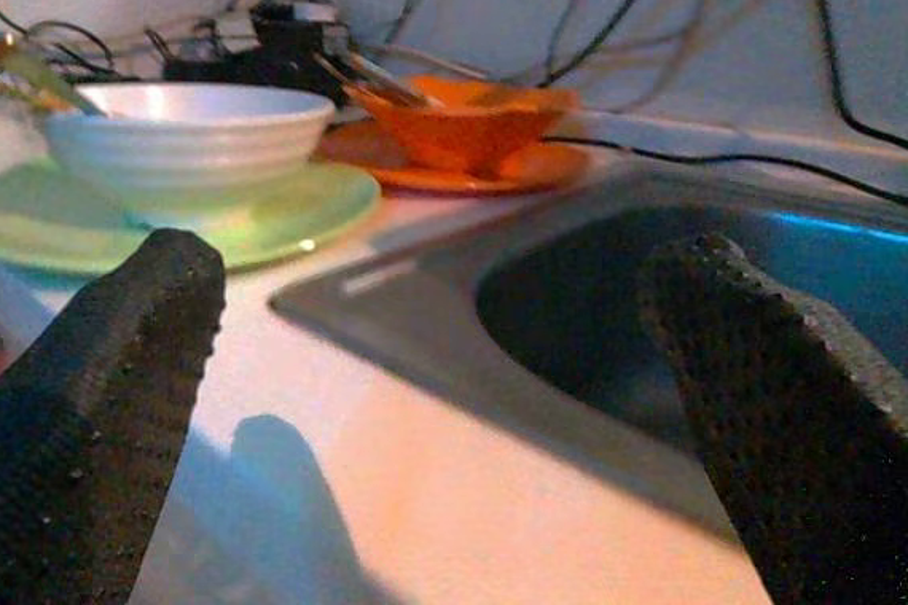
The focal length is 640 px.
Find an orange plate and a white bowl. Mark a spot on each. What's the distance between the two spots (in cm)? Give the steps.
Orange plate: pixel (542, 166), depth ≈ 51.7 cm
White bowl: pixel (177, 152), depth ≈ 28.2 cm
Difference in the image plane ≈ 21.3 cm
Depth difference = 51.7 - 28.2 = 23.5 cm
Total distance = √(difference in the image plane² + depth difference²) = √(21.3² + 23.5²) = 31.7 cm
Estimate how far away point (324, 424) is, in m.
0.198
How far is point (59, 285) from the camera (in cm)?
27.4
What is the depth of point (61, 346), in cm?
6.5
